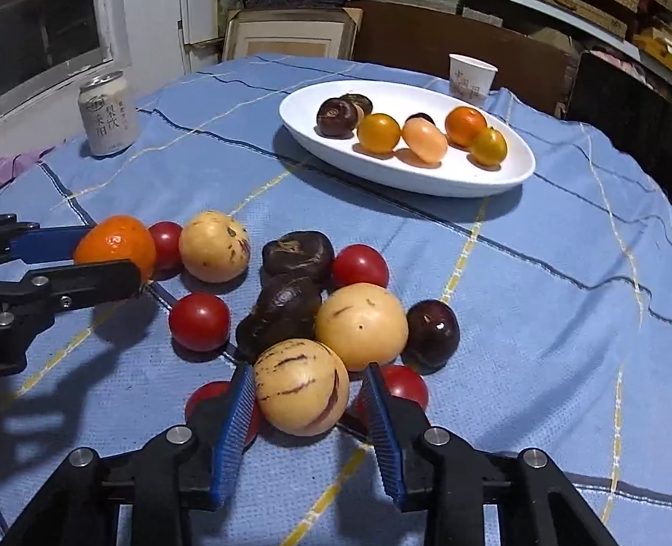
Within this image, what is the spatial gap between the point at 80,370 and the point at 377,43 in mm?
1423

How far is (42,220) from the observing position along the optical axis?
218mm

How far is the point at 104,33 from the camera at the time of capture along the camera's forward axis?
861mm

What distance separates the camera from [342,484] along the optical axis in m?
0.12

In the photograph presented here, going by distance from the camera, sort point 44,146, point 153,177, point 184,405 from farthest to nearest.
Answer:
point 44,146 > point 153,177 > point 184,405

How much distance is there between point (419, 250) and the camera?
0.723 ft

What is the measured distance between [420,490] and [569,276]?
22.9 cm

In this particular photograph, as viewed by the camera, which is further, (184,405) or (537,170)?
(537,170)

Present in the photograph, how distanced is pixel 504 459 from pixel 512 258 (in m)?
0.19

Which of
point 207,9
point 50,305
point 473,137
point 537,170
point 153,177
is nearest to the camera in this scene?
point 50,305

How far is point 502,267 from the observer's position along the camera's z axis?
216 mm

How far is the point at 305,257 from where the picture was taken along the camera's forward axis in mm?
180

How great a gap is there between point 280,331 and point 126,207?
0.640 ft

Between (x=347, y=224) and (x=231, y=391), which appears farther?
(x=347, y=224)

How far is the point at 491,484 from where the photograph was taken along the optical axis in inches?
2.44

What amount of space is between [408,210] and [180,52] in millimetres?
1530

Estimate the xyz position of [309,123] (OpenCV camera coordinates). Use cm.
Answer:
(-2.5, -15.4, 32.4)

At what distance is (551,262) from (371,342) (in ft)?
0.58

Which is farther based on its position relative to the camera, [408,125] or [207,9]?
[207,9]

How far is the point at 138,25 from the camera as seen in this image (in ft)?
3.04

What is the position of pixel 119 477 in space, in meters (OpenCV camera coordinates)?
(-0.050, 0.048, 0.056)

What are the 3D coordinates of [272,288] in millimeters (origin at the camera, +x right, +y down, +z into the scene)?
(-27, 7, 144)

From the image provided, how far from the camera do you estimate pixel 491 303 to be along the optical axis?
0.635ft
